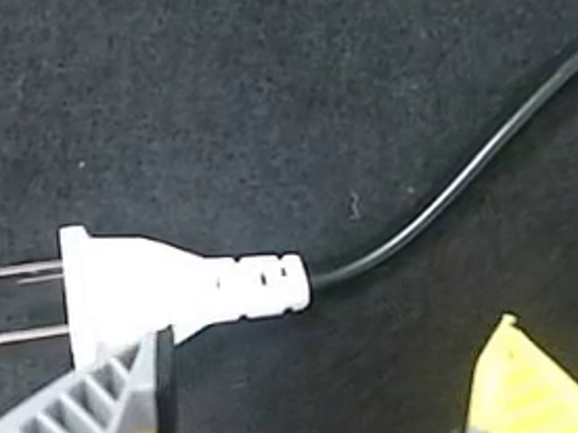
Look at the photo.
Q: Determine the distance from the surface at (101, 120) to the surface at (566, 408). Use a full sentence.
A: The straight-line distance between the surface at (101, 120) and the surface at (566, 408) is 9.1 cm.
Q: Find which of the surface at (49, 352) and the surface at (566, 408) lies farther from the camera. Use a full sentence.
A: Of the surface at (49, 352) and the surface at (566, 408), the one sitting further away is the surface at (49, 352).
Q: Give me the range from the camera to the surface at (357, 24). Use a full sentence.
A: Seen from the camera, the surface at (357, 24) lies at a depth of 16.6 cm.
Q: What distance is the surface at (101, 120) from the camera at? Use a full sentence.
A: The depth of the surface at (101, 120) is 16.3 cm.
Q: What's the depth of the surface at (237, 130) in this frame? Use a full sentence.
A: The estimated depth of the surface at (237, 130) from the camera is 16.3 cm.
